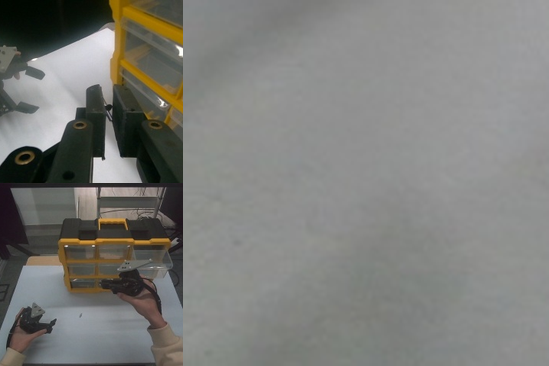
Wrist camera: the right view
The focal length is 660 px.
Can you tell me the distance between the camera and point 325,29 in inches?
6.71

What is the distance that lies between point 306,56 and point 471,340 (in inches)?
3.15

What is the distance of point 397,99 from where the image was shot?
0.16 m

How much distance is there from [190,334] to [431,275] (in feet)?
0.18

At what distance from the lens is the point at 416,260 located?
0.478 ft

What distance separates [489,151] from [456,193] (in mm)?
13

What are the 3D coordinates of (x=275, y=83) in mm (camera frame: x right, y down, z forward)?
(-23, -25, 166)

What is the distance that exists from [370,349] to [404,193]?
0.115 feet

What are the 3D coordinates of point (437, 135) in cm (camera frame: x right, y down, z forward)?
(1.7, -1.1, 15.6)

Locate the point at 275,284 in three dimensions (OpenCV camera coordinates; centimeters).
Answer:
(-2.0, 2.2, 14.7)

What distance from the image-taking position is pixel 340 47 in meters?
0.17

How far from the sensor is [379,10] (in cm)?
17.1

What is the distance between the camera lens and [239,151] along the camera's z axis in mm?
160

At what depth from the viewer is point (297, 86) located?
16.5cm

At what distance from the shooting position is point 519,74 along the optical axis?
0.16m

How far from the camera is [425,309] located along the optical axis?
142 mm

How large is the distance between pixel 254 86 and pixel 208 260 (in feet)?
0.15
